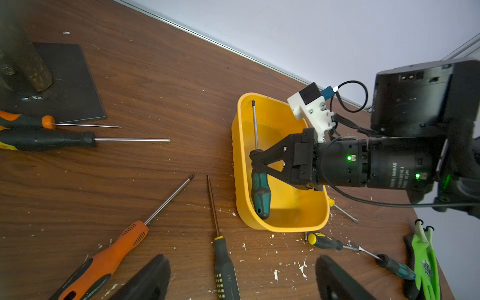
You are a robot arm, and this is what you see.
Relative to the green-and-black-handled screwdriver located at x=260, y=192, is the black-and-yellow screwdriver located at x=224, y=267 up or down in the image? Down.
Quick one: left or right to back the gripper off from the green-and-black-handled screwdriver located at x=260, y=192? Left.
with the black-and-yellow screwdriver located at x=224, y=267 stationary, does the gripper need to move left to line up with it? Answer yes or no. Yes.
